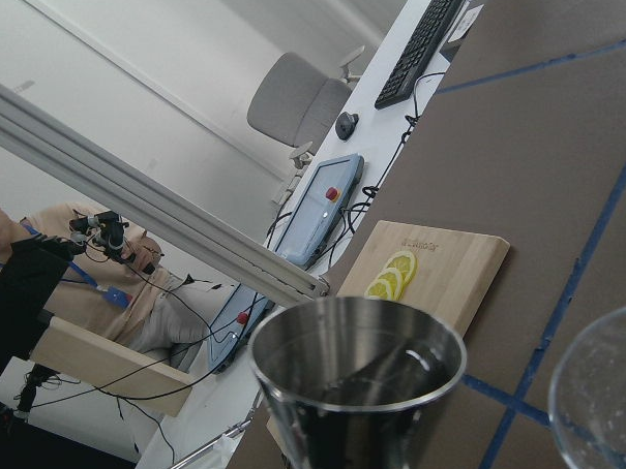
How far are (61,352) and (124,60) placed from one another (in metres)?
1.715

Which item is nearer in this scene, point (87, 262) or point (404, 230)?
point (404, 230)

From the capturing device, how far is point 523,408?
0.385 metres

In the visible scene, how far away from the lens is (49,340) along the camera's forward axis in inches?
46.03

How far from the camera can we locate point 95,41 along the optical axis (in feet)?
7.674

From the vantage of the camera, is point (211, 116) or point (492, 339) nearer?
point (492, 339)

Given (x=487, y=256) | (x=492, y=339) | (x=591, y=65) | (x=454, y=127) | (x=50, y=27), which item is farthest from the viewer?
(x=50, y=27)

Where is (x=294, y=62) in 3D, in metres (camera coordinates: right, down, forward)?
(-0.089, -0.827, 2.314)

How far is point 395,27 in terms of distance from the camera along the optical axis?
1.523 metres

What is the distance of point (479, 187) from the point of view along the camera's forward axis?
22.71 inches

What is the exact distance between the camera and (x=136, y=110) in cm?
244.9

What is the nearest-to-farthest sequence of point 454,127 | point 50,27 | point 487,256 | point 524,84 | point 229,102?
1. point 487,256
2. point 524,84
3. point 454,127
4. point 50,27
5. point 229,102

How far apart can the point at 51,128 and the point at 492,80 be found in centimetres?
58.4

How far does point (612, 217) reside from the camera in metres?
0.410

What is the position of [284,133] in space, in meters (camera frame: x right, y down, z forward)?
(-0.136, -0.475, 2.269)

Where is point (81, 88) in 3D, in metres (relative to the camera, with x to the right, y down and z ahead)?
(-1.127, -0.712, 2.341)

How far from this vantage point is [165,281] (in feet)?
5.697

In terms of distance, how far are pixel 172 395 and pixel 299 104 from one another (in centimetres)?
150.5

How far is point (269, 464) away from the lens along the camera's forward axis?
0.630 metres

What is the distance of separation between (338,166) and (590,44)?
695 millimetres

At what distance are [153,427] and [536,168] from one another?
4.445 ft

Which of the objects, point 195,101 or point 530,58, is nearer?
point 530,58

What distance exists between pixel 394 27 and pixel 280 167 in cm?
136.1
